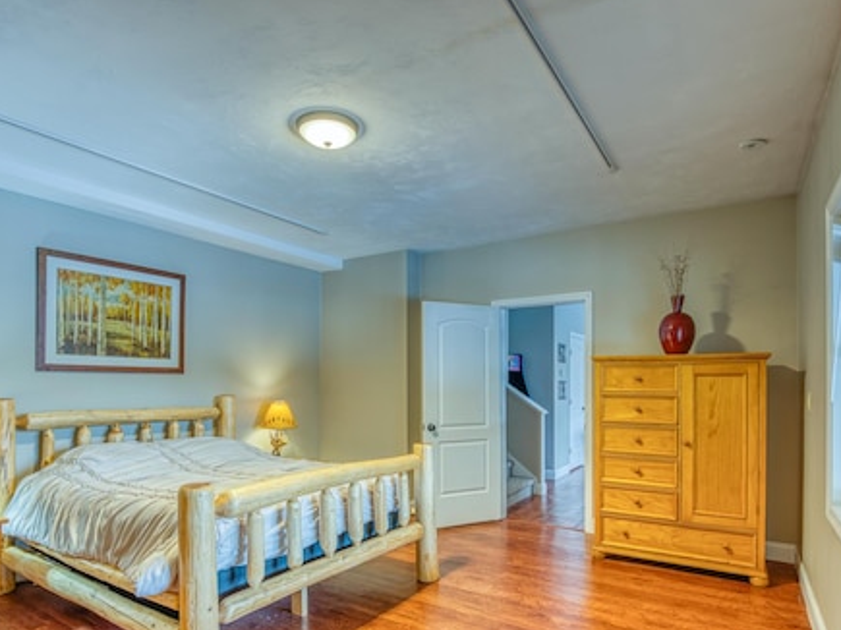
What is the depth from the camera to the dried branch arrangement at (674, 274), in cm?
390.4
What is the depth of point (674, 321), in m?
3.607
